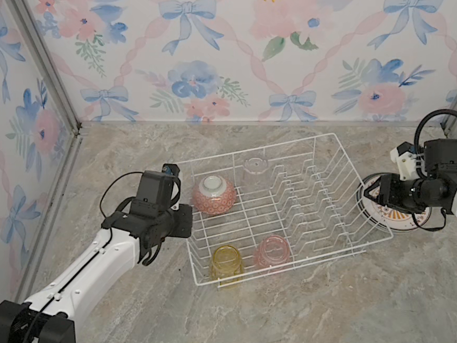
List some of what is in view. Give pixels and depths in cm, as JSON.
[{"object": "clear drinking glass", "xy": [260, 172], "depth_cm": 97.4}]
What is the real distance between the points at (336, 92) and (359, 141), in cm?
16.5
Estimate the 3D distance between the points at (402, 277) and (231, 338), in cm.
42.3
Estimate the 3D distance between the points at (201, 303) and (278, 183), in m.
0.345
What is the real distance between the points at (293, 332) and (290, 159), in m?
0.483
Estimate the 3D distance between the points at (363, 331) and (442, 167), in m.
0.390
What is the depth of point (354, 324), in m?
0.851
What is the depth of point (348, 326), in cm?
85.0
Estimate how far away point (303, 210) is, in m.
1.033
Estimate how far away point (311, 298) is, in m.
0.889
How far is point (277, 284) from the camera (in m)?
0.908
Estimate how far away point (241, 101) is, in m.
1.203
